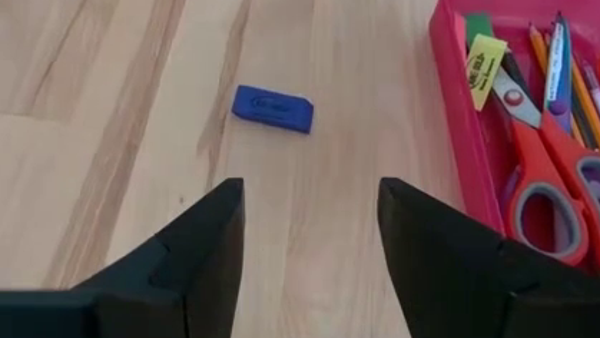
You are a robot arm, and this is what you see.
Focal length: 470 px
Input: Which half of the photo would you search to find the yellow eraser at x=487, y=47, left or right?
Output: Right.
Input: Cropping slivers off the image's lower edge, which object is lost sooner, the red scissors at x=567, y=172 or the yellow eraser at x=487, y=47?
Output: The red scissors.
